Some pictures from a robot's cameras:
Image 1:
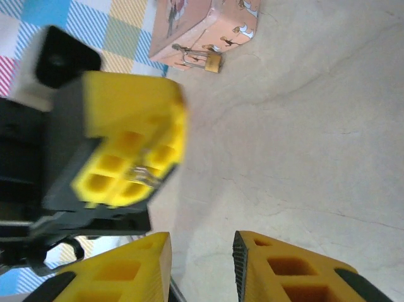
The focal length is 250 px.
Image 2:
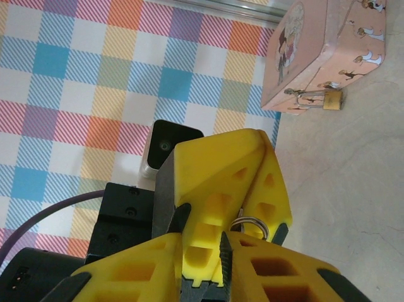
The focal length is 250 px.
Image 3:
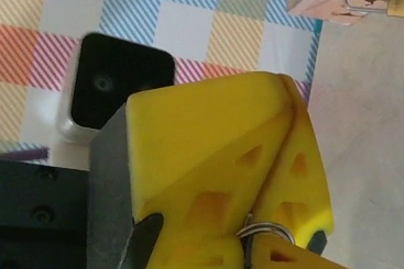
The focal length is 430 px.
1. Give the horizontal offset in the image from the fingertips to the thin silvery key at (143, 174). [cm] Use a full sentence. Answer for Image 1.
The horizontal offset in the image from the tool tip to the thin silvery key at (143, 174) is 2.7 centimetres left.
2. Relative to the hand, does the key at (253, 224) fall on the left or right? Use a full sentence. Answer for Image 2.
With the gripper as reference, the key at (253, 224) sits to the right.
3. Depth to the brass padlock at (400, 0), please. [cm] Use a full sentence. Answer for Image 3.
The brass padlock at (400, 0) is at a depth of 41.9 centimetres.
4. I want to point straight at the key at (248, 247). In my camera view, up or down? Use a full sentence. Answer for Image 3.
Per the wrist feed, pointing the jaws at the key at (248, 247) needs a move up.
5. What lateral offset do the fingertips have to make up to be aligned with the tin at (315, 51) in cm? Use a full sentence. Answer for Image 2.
With respect to the gripper tips, the lateral displacement of the tin at (315, 51) is 16.0 centimetres right.
